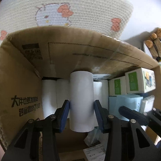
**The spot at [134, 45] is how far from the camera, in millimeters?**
495 mm

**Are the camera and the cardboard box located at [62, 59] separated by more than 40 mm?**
yes

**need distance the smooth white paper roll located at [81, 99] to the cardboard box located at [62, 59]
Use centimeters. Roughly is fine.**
6 cm

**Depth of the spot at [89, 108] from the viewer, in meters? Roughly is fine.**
0.11 m

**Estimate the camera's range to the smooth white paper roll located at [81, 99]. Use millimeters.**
112 mm

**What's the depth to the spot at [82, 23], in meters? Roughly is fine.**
0.18 m

